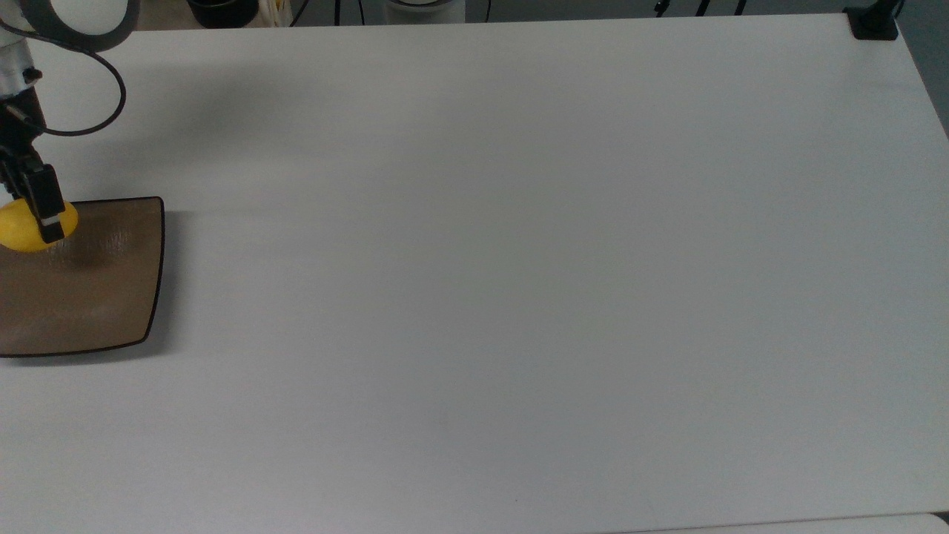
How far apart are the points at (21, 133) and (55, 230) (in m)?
0.118
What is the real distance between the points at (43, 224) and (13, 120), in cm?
12.2
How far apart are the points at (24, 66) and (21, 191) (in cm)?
13.8
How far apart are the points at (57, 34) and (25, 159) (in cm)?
17.3
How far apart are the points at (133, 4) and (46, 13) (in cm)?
7.5
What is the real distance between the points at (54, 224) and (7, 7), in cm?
23.5
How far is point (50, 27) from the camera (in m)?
0.608
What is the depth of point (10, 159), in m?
0.719
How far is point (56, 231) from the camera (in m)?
0.768
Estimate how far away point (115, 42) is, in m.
0.651
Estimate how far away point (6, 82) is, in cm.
66.6
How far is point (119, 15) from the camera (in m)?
0.629
